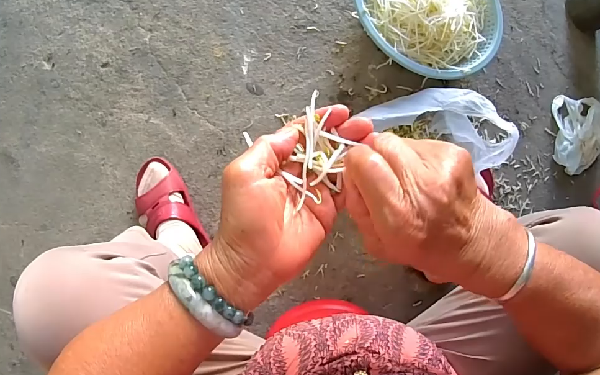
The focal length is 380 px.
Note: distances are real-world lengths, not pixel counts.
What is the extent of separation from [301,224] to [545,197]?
0.733m

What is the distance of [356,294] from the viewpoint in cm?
71.7

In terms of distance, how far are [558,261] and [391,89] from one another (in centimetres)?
53.6

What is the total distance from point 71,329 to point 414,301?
25.24 inches

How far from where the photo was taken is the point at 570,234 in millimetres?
311

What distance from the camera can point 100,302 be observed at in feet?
0.905

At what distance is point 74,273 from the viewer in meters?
0.273

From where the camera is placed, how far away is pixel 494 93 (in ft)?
2.369

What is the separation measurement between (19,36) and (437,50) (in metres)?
0.934

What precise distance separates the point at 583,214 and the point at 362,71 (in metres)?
0.491

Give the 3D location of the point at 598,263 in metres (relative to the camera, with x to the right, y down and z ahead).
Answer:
(0.312, 0.072, 0.296)

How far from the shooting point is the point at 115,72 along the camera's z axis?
695 millimetres

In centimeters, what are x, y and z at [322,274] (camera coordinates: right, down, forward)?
(4.4, 16.3, 71.1)

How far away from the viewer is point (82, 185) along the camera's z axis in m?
0.710

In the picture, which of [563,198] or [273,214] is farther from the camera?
[563,198]

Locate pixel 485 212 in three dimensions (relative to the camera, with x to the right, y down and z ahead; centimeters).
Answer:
(12.8, 1.6, 23.9)

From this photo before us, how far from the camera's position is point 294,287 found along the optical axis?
2.345ft

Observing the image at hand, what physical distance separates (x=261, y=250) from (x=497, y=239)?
16.0 centimetres

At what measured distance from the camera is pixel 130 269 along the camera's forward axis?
1.079 ft
